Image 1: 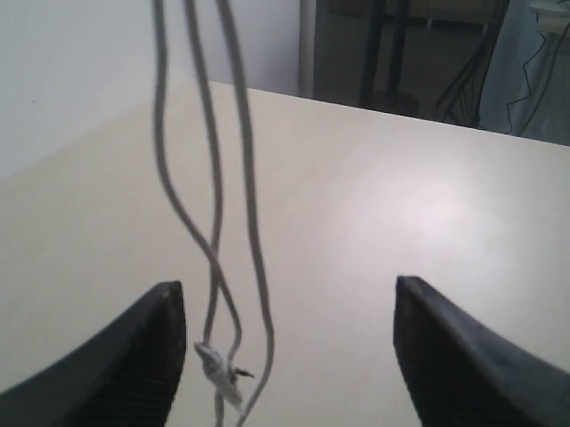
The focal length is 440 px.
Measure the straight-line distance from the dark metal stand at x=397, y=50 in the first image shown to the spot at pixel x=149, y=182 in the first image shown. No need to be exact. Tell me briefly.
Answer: Just about 215 centimetres.
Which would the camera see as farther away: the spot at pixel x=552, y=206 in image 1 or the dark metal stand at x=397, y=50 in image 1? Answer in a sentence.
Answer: My answer is the dark metal stand at x=397, y=50 in image 1.
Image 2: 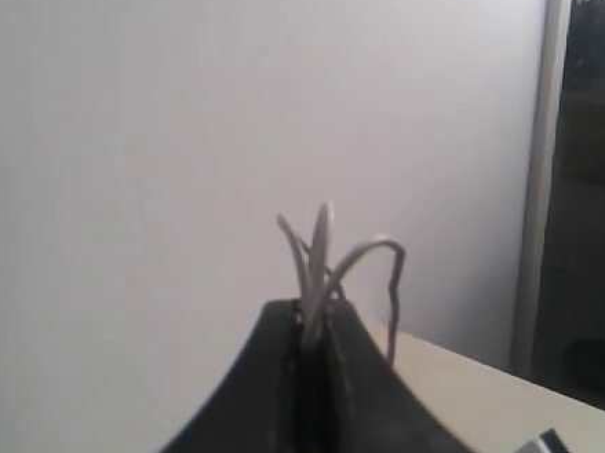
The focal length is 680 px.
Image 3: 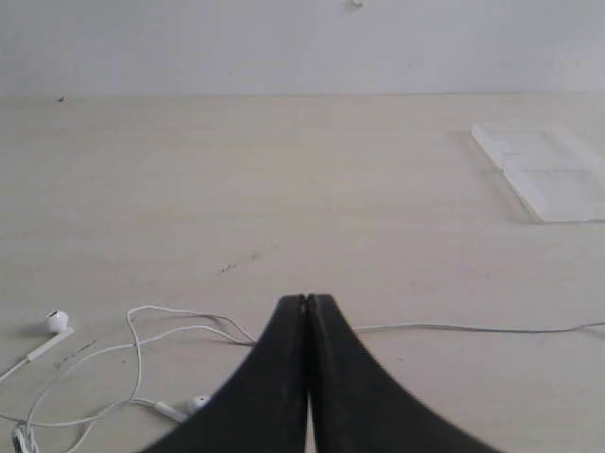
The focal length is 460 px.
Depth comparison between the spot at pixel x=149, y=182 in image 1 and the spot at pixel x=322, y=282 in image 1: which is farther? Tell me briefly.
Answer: Probably the spot at pixel x=149, y=182 in image 1.
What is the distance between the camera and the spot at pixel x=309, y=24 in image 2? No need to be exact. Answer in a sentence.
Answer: The camera is 81 centimetres from the spot at pixel x=309, y=24 in image 2.
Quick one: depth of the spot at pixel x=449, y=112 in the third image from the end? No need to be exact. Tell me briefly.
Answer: 225 centimetres.
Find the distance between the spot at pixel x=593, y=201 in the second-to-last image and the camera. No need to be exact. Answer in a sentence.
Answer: It's about 374 centimetres away.
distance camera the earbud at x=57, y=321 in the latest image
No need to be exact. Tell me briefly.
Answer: Looks like 33 centimetres.
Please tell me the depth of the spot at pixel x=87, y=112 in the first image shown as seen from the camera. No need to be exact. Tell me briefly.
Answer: Roughly 68 centimetres.
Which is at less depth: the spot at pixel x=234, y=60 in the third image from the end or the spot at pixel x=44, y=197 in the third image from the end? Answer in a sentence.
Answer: It's the spot at pixel x=44, y=197 in the third image from the end.
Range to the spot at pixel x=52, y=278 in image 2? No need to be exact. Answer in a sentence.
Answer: The spot at pixel x=52, y=278 in image 2 sits about 63 centimetres away.
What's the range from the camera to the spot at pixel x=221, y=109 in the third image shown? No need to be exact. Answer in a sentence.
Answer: That's 64 centimetres.
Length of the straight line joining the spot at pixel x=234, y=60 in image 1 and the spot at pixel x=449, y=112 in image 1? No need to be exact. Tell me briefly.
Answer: 156 centimetres or so.
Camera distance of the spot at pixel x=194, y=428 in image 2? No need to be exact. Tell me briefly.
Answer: Maybe 8 centimetres.
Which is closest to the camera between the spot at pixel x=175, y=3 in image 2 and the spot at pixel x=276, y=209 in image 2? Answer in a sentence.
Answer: The spot at pixel x=175, y=3 in image 2 is nearer the lens.
